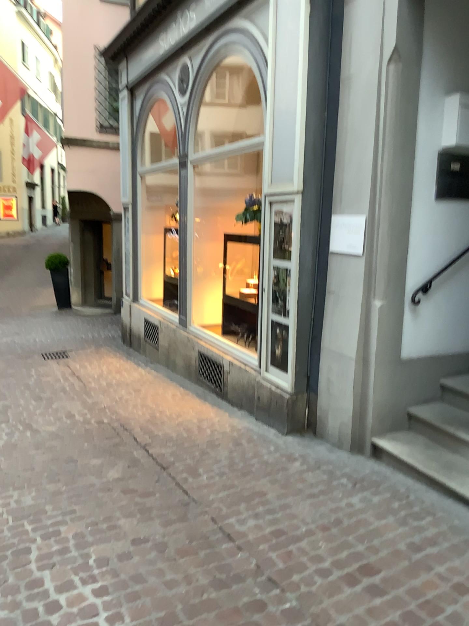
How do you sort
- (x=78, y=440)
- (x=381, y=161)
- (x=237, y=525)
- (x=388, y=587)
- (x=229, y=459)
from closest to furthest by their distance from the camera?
(x=388, y=587), (x=237, y=525), (x=381, y=161), (x=229, y=459), (x=78, y=440)

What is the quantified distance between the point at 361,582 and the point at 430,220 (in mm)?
2381

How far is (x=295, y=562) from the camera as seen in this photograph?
8.16ft

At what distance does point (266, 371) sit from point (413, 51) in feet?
8.72

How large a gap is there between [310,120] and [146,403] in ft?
9.59

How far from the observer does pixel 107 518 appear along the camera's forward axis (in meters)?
2.95

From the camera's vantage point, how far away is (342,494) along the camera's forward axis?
3.13 meters

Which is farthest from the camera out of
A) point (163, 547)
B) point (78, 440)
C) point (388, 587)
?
point (78, 440)

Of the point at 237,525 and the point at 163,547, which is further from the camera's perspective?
the point at 237,525

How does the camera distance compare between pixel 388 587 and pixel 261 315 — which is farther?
pixel 261 315

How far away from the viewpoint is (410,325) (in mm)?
3742

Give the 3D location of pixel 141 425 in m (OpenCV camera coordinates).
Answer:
(-0.79, 1.03, 4.46)

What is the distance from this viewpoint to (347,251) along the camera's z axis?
369 centimetres

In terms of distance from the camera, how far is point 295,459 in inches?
144

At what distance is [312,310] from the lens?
4.17 m

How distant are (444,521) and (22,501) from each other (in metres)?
2.47

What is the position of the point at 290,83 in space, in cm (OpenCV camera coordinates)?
(45, -174, 405)

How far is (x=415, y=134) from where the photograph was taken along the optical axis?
11.5ft

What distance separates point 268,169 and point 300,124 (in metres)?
0.43

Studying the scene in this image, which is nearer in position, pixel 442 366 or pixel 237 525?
pixel 237 525

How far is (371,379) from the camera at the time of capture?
3.64m

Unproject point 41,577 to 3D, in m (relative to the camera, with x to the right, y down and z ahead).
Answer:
(-0.88, 1.25, 2.38)

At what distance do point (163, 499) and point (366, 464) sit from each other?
1.37 m
